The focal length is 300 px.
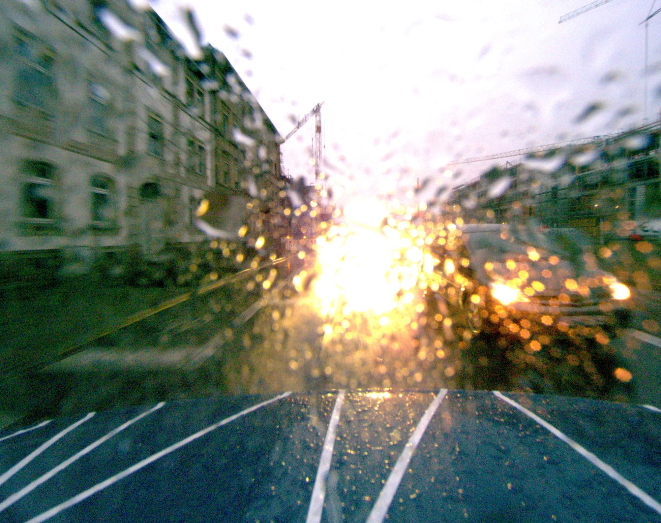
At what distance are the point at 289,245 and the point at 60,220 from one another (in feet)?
63.1

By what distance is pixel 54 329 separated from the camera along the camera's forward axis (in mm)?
5561

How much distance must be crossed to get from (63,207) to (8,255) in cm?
229

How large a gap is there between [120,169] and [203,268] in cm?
673

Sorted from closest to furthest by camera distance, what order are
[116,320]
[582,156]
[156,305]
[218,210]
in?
[116,320]
[156,305]
[218,210]
[582,156]

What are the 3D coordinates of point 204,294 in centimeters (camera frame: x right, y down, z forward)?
(-356, 90, 882)

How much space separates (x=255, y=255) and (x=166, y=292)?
985 cm

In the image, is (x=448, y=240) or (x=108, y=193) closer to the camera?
(x=448, y=240)

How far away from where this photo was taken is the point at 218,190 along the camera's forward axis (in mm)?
22352

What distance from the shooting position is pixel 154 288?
30.7ft

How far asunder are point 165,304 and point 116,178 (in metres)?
8.81

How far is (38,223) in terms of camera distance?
10.0m

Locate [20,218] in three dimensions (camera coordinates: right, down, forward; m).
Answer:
(-9.21, -1.33, 9.33)

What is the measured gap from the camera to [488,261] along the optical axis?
231 inches

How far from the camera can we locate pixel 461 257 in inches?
248

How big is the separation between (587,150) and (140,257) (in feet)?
262

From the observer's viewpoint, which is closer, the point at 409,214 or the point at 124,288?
the point at 124,288

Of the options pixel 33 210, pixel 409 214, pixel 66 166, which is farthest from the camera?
pixel 409 214

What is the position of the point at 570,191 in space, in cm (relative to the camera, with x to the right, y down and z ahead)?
(5057, -1464, 5965)

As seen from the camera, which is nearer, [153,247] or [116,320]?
[116,320]

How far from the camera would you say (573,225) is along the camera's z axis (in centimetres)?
6028

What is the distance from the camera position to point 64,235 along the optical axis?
35.2 ft

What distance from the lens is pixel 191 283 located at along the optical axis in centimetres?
932
